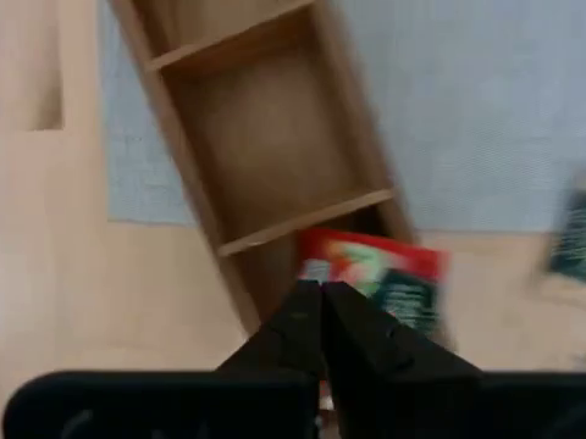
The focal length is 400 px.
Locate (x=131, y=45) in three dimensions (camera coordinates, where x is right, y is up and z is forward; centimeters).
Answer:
(-6.3, 6.8, 15.1)

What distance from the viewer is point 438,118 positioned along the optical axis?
19.2cm

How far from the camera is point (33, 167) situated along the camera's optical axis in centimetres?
21.2

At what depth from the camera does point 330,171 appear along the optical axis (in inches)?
7.79

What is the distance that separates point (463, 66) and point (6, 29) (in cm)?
23.2

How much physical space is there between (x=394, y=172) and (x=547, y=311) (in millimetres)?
105

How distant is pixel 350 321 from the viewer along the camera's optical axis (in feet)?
0.253

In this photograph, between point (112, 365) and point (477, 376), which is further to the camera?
point (112, 365)

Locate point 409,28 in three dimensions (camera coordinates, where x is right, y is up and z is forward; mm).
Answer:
(55, 90, 188)

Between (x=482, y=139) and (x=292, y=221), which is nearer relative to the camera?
(x=292, y=221)

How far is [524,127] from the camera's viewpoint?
19.0cm

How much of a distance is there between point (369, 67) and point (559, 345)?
0.170 m

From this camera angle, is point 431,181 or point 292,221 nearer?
point 292,221

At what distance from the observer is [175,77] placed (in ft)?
0.565

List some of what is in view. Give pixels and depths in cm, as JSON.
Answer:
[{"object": "grey mat", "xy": [474, 99], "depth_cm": 19.0}, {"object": "wooden tray", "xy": [253, 154], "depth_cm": 19.9}]

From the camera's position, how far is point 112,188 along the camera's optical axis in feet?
0.689

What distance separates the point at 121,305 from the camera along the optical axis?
220 mm

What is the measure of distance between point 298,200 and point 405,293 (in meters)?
0.076
